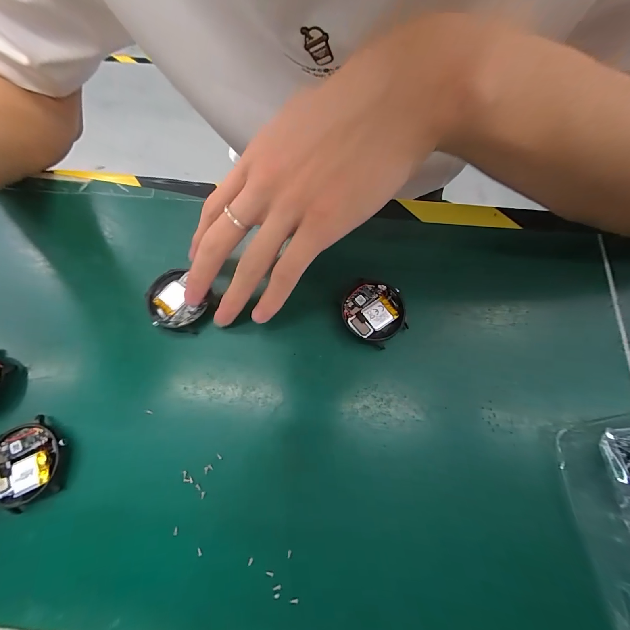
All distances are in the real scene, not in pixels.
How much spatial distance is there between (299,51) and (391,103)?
15.9cm

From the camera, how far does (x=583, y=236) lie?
0.844 ft

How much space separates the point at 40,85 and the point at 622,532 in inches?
21.18

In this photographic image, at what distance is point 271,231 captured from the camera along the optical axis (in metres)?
0.167

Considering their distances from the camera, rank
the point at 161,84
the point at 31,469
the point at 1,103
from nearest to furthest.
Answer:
the point at 31,469
the point at 1,103
the point at 161,84

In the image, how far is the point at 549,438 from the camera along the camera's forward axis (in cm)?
19.8

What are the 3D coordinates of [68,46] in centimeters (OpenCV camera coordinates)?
(-20.4, -22.2, 24.8)

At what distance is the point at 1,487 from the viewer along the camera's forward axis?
17.6 cm

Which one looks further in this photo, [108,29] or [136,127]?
[136,127]

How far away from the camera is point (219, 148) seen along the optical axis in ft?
4.423

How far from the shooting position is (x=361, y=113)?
0.433 feet

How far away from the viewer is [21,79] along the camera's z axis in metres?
0.256

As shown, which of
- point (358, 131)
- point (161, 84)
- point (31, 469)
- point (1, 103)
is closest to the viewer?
point (358, 131)

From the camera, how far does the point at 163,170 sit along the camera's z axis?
130.3cm

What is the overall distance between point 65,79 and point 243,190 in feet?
0.832

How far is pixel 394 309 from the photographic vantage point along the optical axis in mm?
211

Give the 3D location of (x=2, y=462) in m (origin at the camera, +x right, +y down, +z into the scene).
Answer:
(-0.188, 0.089, 0.180)

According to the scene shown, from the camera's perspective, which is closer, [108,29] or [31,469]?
[31,469]

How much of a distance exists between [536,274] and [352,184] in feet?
0.807

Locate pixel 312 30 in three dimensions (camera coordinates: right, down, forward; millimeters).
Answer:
(-2, -207, 217)

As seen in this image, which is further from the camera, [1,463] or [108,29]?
[108,29]

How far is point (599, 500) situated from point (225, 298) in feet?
0.867

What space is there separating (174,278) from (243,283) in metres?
0.067
